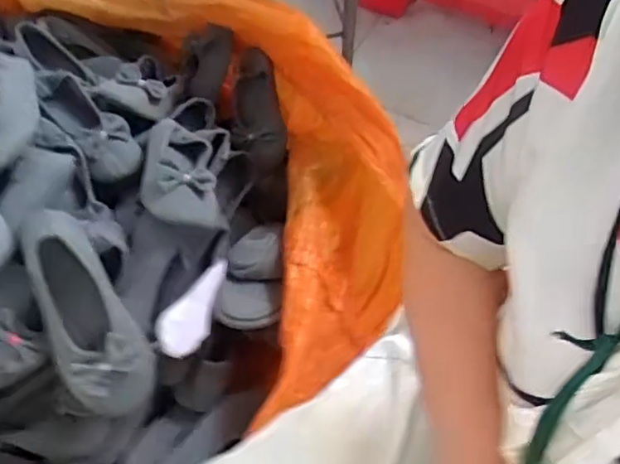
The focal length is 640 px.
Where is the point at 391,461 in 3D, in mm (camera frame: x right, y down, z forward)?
(67, 187, 519)

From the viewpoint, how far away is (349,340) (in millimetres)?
945

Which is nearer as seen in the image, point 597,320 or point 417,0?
point 597,320

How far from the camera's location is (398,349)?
584mm

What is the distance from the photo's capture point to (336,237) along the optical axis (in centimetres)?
94.1

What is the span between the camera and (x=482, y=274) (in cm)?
44.8

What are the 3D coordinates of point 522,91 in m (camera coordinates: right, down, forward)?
(0.101, -0.067, 0.304)

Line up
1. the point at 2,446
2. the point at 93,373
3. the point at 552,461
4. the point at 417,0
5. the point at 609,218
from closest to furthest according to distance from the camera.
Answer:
1. the point at 609,218
2. the point at 552,461
3. the point at 93,373
4. the point at 2,446
5. the point at 417,0

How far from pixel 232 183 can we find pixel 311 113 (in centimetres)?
17.7

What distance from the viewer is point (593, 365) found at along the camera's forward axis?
275mm

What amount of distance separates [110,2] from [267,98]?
0.323m

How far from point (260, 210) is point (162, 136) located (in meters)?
0.232

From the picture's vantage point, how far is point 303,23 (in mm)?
952

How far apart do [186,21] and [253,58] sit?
0.438 ft

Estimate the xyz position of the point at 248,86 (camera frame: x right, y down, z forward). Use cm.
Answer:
(-11.5, -27.0, 118.3)

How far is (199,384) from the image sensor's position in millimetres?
874

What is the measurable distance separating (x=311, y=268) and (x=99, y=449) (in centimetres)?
36.5

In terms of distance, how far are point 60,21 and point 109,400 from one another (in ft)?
2.557

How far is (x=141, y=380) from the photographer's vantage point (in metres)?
0.723

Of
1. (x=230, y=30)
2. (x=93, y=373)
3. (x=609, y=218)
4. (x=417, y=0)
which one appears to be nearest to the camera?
(x=609, y=218)

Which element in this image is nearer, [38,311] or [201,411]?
[38,311]

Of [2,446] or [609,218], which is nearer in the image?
[609,218]

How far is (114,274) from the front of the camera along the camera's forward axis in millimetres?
762
